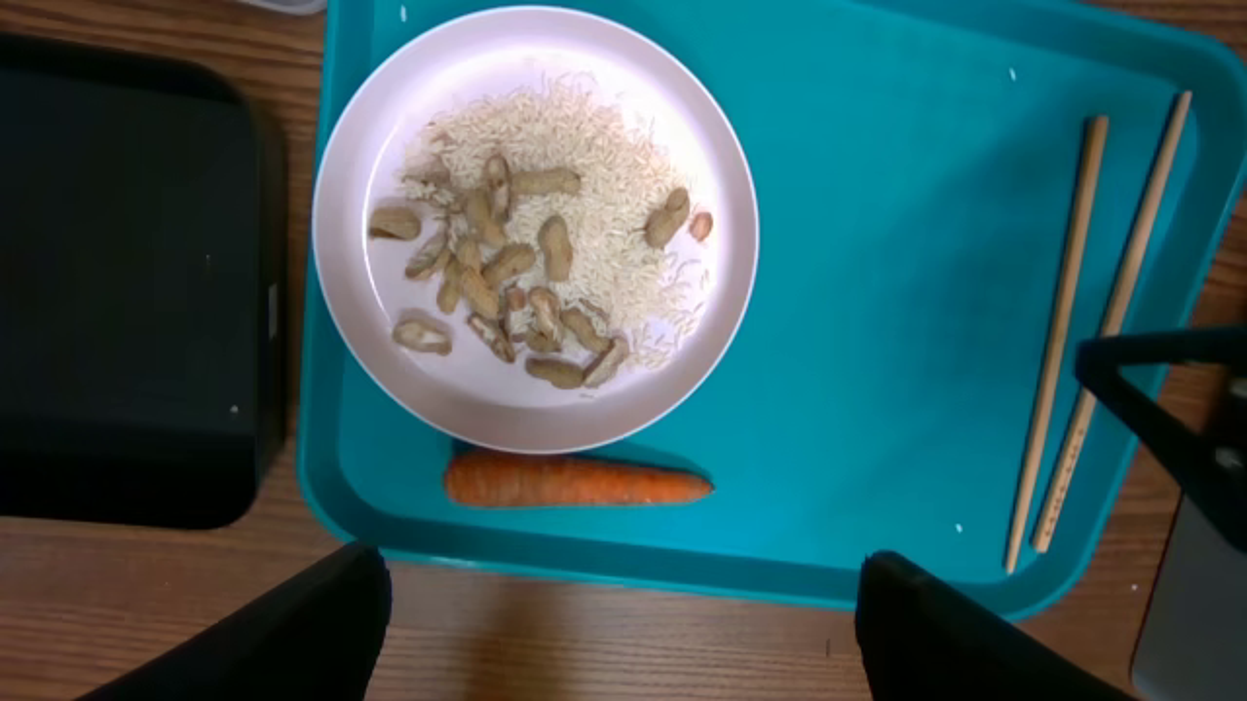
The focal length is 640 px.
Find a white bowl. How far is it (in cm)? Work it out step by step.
Pixel: (499, 49)
Edges: (376, 71), (693, 388)
Span in the image = √((693 − 376)² + (388 − 71)²) = 448 px
Actual span ≈ 18.5 cm
Distance = focal length × actual span / span in the image = 640 × 18.5 / 448 = 26.4 cm
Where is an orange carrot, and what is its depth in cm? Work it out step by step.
Pixel: (491, 478)
Edges: (445, 476), (707, 493)
Span in the image = √((707 − 445)² + (493 − 476)²) = 263 px
Actual span ≈ 12.7 cm
Distance = focal length × actual span / span in the image = 640 × 12.7 / 263 = 30.9 cm
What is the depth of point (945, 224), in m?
0.303
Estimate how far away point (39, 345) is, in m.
0.277
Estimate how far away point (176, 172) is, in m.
0.264
